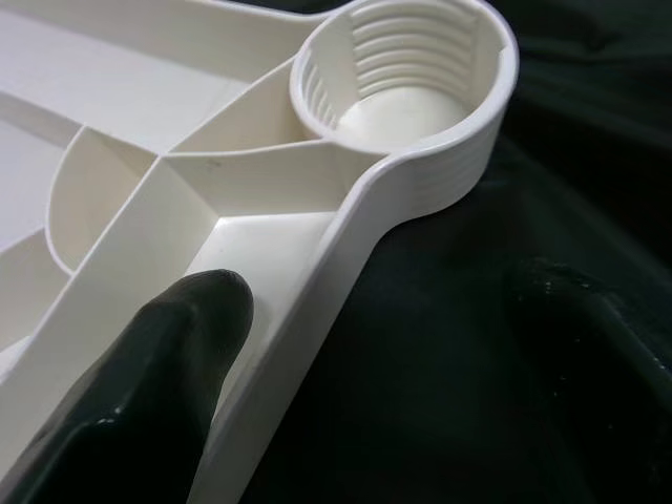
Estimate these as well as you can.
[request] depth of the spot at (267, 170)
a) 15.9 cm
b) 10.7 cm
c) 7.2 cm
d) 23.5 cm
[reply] b) 10.7 cm
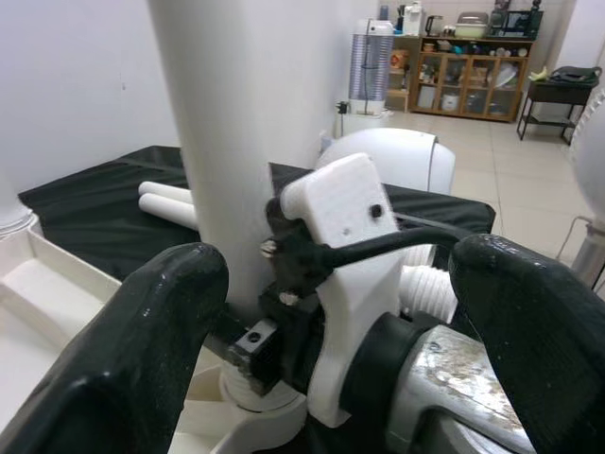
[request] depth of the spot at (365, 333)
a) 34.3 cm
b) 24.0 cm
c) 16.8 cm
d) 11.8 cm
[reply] c) 16.8 cm
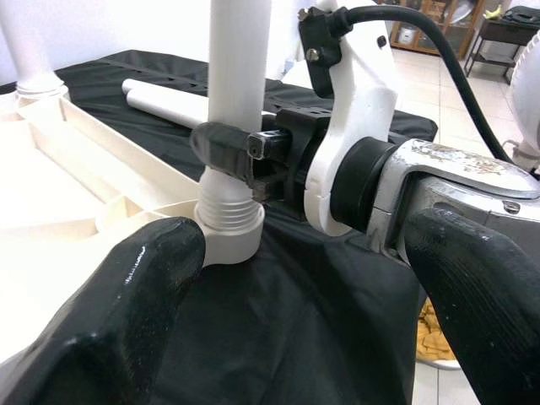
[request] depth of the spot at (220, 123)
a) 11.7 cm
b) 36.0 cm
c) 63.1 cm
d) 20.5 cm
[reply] d) 20.5 cm
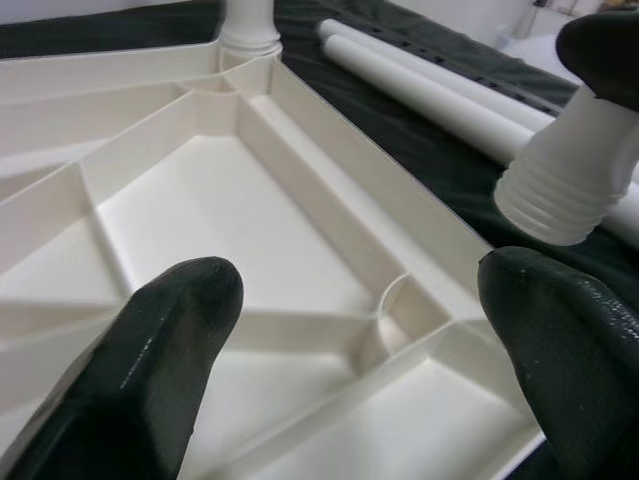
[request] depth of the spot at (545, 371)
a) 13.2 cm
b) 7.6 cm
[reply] b) 7.6 cm
